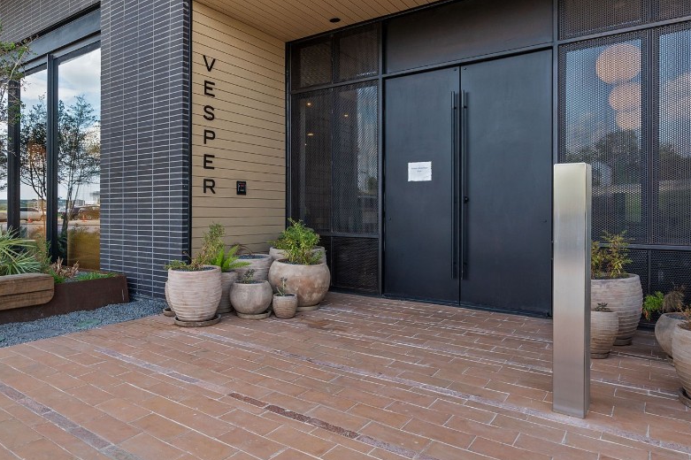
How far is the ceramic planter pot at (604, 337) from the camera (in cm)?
325.0
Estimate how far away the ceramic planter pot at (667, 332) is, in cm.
318.9
